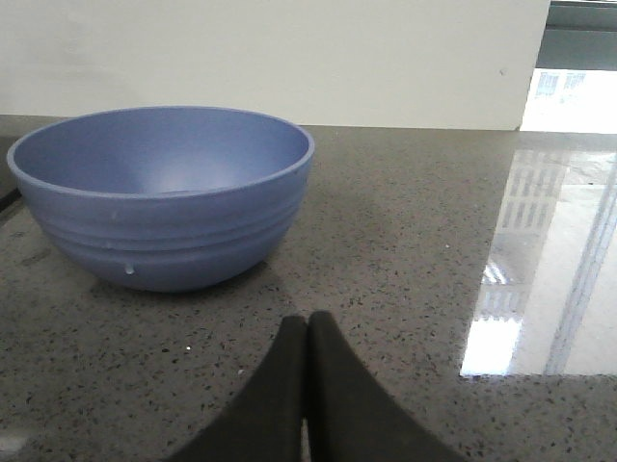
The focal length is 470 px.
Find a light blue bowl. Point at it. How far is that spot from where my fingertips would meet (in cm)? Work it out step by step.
Where the fingertips would meet: pixel (314, 349), depth ≈ 11.7 cm
Light blue bowl: pixel (166, 199), depth ≈ 18.4 cm
Forward = object depth - fingertip depth = 18.4 - 11.7 = 6.7 cm
Right of the fingertips ≈ -5.7 cm
Down from the fingertips ≈ -4.0 cm
Distance = sqrt(forward^2 + right^2 + down^2) = sqrt(6.7^2 + (-5.7)^2 + (-4.0)^2) = 9.7 cm
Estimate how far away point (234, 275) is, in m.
0.242
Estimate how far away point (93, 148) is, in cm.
28.9
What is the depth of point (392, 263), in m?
0.287
